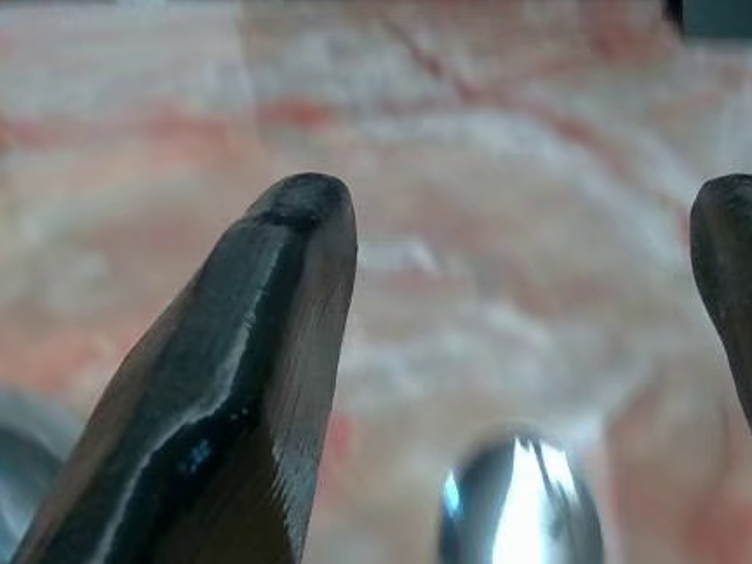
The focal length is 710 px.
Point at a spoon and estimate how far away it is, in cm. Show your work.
Position in the image: (521, 547)
Opposite edges: (439, 537), (601, 537)
Size in pixels = 601 - 439 = 162 px
Real size ~ 4.1 cm
Depth = focal length * real size / size in pixels = 710 * 4.1 / 162 = 18.0 cm
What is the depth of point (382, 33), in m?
0.628
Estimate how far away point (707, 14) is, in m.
0.573
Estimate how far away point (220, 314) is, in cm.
6.3
